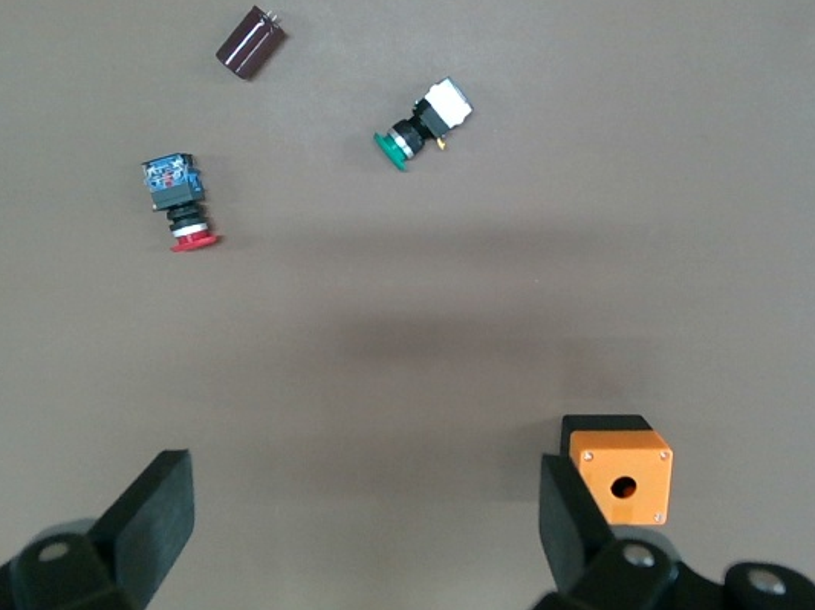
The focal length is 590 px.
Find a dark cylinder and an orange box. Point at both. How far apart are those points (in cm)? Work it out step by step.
Dark cylinder: at (251, 43), depth ≈ 46.4 cm
Orange box: at (621, 471), depth ≈ 49.6 cm
Offset in the image plane ≈ 46.2 cm
Depth offset = 49.6 - 46.4 = 3.2 cm
Total distance = √(offset in the image plane² + depth offset²) = √(46.2² + 3.2²) = 46.3 cm
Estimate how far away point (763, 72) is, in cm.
49.0
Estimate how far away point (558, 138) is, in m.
0.501
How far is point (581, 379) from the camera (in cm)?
54.5
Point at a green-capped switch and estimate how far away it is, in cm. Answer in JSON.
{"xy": [422, 127], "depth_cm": 48.0}
